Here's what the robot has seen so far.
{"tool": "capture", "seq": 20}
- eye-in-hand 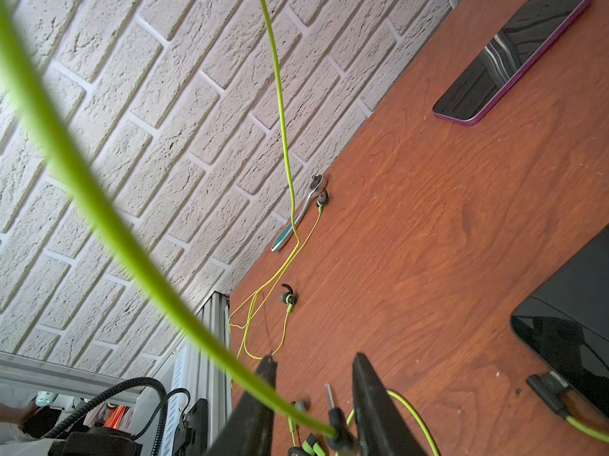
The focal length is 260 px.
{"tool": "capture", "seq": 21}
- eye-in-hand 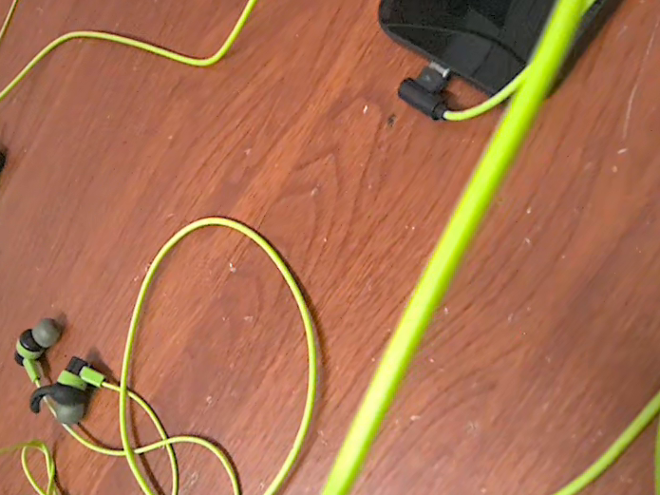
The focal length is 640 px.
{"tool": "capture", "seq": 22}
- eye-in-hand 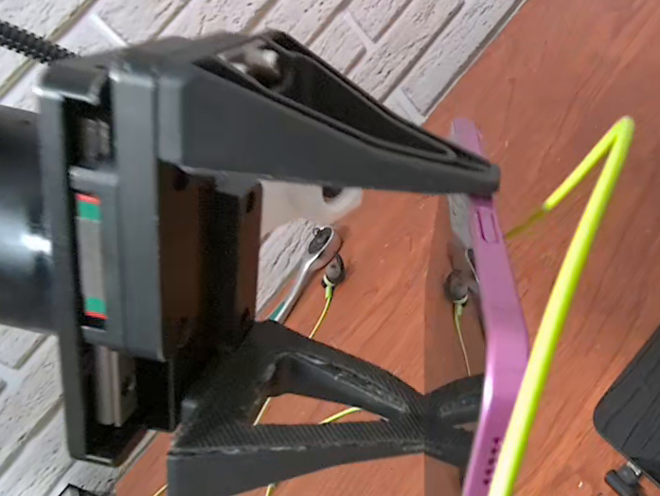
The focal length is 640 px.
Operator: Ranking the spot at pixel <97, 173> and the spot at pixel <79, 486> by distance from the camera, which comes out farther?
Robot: The spot at pixel <79, 486>, by depth.
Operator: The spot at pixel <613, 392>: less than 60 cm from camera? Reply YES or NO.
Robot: YES
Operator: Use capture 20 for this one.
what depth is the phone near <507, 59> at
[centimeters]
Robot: The phone near <507, 59> sits about 24.4 cm away.
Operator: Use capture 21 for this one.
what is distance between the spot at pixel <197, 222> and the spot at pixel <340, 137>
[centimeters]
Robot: ~6.6 cm
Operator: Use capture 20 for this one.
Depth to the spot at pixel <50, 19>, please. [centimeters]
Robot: The camera is 33.9 cm from the spot at pixel <50, 19>.
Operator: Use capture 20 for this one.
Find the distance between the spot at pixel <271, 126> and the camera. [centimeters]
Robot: Estimated at 46.4 cm.
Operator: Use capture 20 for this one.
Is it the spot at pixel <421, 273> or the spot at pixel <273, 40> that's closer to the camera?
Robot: Should be the spot at pixel <421, 273>.
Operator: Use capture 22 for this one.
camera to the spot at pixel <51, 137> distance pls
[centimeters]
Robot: Approximately 15.7 cm.
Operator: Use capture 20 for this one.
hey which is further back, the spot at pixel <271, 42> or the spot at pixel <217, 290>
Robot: Looks like the spot at pixel <217, 290>.
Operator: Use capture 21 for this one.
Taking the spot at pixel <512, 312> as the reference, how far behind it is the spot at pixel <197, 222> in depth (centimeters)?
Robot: Around 6.9 cm deeper.
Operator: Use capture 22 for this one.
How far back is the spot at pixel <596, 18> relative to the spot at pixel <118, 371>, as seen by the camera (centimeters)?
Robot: Looks like 31.1 cm.
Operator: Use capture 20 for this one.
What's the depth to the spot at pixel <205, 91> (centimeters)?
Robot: The camera is 41.5 cm from the spot at pixel <205, 91>.
